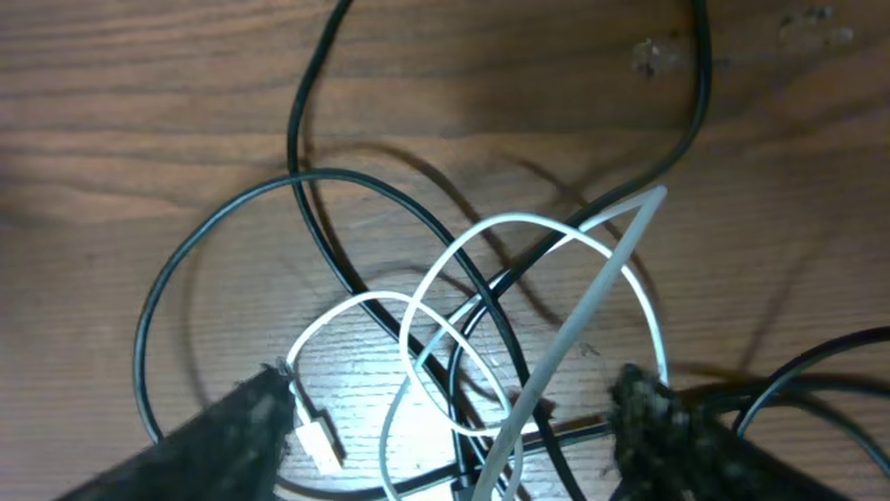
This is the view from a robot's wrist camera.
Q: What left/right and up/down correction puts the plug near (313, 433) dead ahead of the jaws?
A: 6.1 cm left and 9.8 cm down
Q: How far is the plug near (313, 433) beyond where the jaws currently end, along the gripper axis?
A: 8.6 cm
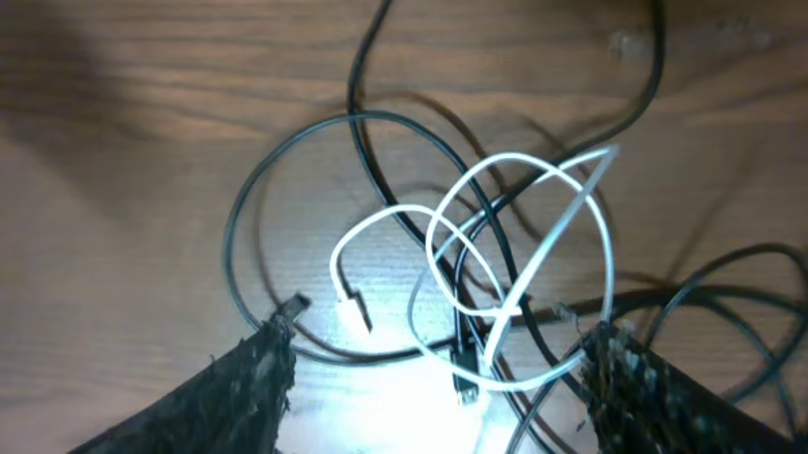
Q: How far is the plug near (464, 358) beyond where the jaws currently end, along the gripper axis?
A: 13.8 cm
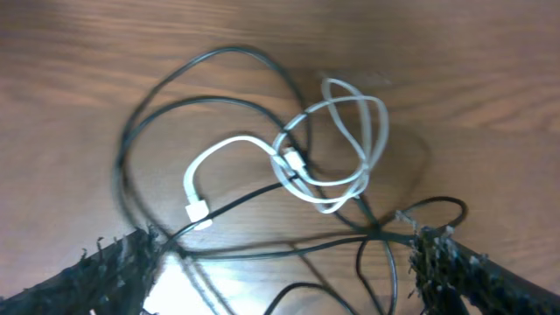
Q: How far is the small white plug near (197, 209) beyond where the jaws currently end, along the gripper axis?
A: 16.0 cm
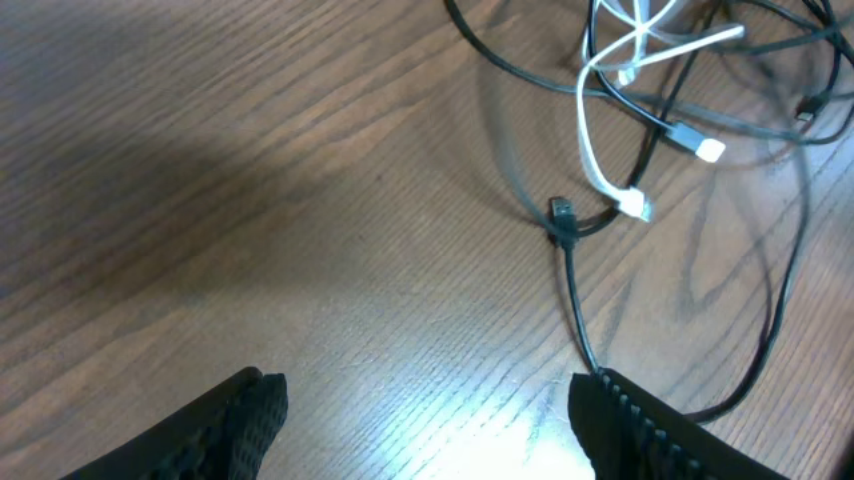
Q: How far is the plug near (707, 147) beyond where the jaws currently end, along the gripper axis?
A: 25.0 cm
